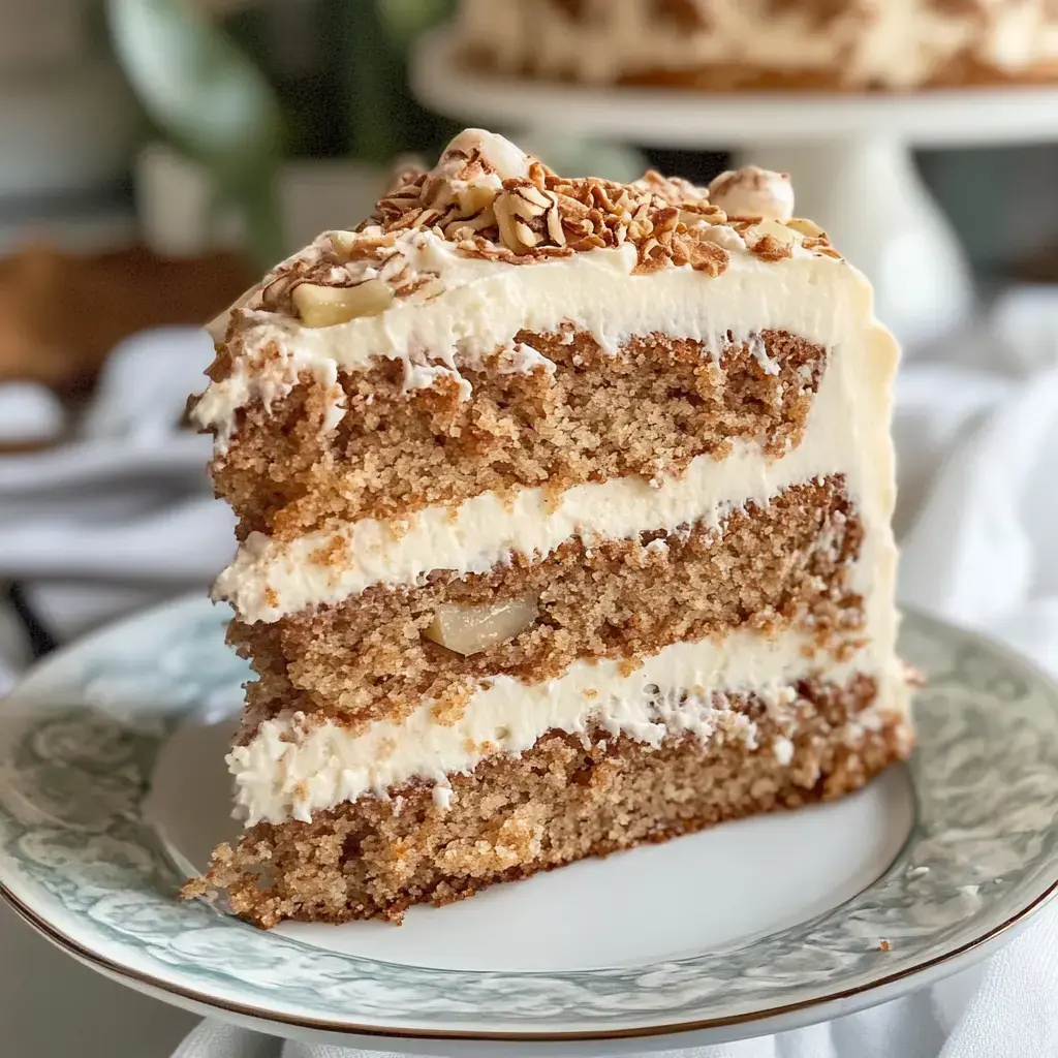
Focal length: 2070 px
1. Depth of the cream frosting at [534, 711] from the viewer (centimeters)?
About 34.6 cm
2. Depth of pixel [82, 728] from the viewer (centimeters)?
About 37.1 cm
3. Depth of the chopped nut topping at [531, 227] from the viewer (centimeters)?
About 32.7 cm
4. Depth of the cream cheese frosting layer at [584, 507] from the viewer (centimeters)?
About 33.9 cm
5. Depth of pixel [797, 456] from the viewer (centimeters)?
About 35.1 cm
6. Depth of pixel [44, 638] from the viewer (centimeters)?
About 43.9 cm
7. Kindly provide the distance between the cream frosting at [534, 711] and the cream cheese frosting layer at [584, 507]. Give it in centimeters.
About 3.6 cm
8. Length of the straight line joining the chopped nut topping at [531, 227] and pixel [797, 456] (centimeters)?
About 6.2 cm
